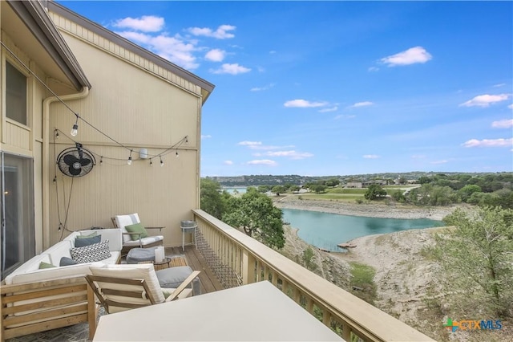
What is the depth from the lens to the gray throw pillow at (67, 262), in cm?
303.3
